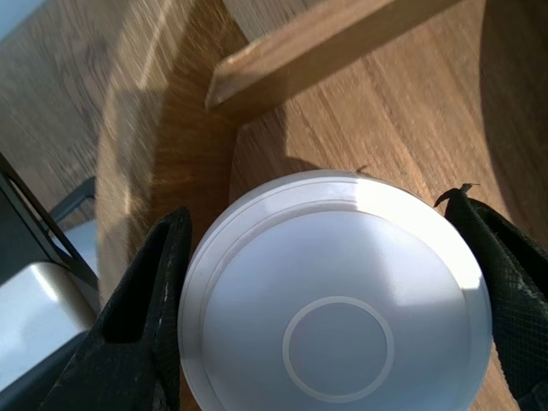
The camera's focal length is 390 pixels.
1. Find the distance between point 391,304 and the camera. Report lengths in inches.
3.1 in
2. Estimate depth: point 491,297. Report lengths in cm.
8.5 cm
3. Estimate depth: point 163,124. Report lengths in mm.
127 mm
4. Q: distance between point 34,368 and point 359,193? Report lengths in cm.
24.2 cm
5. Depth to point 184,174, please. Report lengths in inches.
6.0 in
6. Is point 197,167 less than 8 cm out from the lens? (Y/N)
N
